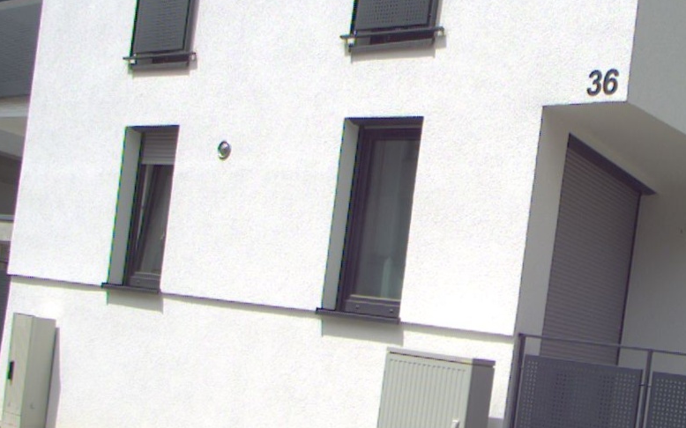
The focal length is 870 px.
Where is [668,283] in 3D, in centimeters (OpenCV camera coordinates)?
(311, 60, 800)

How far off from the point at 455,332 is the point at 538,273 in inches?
29.6

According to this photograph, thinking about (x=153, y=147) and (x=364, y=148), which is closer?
(x=364, y=148)

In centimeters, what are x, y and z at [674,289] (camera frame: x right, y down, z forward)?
(315, 66, 795)

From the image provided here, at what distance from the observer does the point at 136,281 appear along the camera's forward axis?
9.28 meters

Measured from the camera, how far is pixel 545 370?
5934 mm

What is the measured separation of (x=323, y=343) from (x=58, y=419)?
366cm

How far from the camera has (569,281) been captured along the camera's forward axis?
713 centimetres

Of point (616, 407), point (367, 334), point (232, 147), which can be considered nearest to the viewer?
point (616, 407)

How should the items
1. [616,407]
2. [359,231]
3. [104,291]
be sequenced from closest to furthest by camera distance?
[616,407] < [359,231] < [104,291]

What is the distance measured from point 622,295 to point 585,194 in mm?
1391

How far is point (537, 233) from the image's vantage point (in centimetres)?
629

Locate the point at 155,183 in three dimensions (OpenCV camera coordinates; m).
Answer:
(-1.88, -0.26, 9.52)

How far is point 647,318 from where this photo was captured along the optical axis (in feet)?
26.5

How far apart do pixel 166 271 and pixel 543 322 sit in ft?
12.7

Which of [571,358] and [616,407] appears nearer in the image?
[616,407]

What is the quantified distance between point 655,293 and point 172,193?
513cm

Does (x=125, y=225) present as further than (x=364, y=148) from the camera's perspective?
Yes

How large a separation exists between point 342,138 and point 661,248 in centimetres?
322

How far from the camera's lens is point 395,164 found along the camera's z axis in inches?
302

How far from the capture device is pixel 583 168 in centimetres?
722

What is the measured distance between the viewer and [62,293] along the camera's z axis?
31.9 ft

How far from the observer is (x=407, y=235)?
24.6ft
